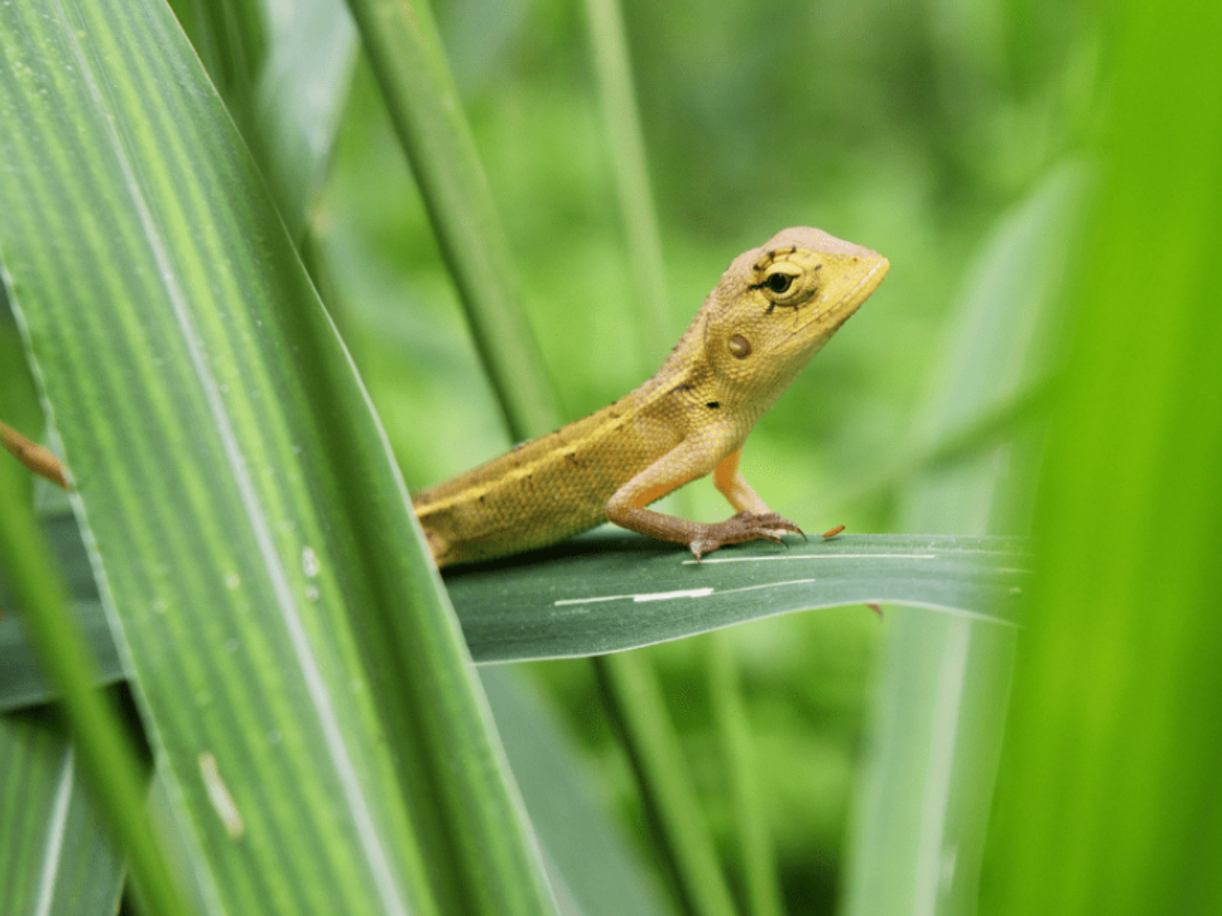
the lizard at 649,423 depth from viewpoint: 4 in
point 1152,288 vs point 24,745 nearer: point 1152,288
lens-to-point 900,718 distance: 4 in
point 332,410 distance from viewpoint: 2 in
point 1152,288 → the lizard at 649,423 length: 3 in
